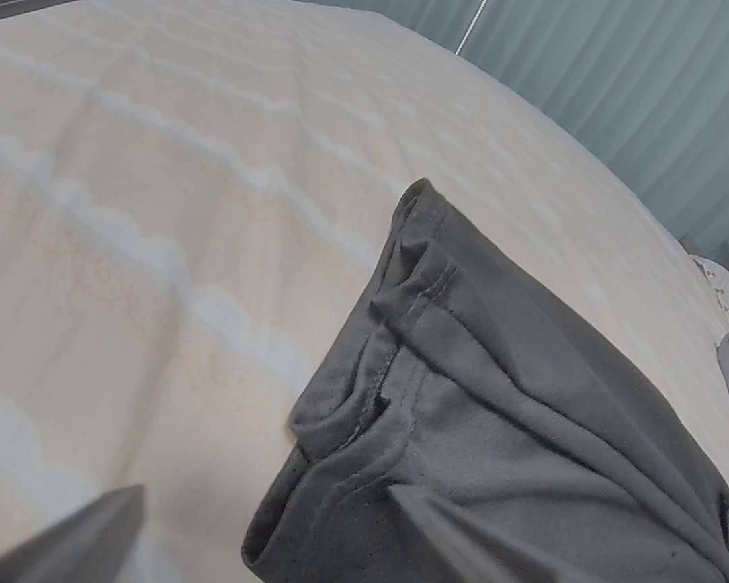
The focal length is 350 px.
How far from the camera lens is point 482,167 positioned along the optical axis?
33.2cm

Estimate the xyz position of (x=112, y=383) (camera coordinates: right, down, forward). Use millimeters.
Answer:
(-70, 26, 79)

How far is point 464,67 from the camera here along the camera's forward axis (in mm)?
855

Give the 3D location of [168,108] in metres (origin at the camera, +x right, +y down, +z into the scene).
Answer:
(-0.110, -0.114, 0.175)

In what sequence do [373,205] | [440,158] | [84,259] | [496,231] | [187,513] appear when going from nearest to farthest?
[187,513]
[84,259]
[373,205]
[496,231]
[440,158]

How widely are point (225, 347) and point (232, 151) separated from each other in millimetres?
118

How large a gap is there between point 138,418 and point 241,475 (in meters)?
0.034

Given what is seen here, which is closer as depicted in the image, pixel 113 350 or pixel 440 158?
pixel 113 350

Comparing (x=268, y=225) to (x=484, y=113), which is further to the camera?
(x=484, y=113)

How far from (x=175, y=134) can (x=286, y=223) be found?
84 millimetres

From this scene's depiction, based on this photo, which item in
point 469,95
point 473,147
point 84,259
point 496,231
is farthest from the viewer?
point 469,95

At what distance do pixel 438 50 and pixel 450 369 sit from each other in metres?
1.049

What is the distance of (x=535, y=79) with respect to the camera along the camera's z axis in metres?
1.315

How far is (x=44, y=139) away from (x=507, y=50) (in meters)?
1.665

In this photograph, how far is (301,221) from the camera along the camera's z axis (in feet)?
0.524

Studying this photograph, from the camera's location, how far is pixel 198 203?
0.447 feet

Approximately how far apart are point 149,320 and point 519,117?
0.795 m

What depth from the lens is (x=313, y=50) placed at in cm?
38.1

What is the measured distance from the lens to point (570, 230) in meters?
0.359

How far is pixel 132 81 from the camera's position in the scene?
0.180 m

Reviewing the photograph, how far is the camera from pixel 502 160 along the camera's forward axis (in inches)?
15.12

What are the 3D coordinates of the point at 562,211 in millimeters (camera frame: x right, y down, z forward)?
(225, -90, 383)

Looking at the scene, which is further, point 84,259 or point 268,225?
point 268,225
